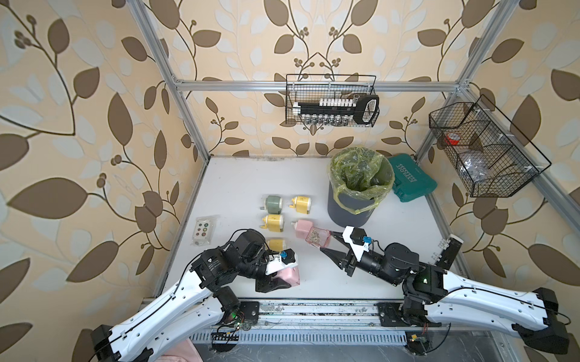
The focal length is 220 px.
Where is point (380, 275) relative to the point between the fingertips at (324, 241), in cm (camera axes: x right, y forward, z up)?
12.6, -8.6, -5.9
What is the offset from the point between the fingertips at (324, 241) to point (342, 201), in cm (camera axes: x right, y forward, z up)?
8.1, 16.4, 9.7
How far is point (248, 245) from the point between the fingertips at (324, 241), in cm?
21.7
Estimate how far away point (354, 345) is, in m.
0.704
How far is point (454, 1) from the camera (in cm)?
72.9
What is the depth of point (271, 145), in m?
1.197
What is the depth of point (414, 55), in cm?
84.5
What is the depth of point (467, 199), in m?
0.921
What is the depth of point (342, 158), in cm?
86.4
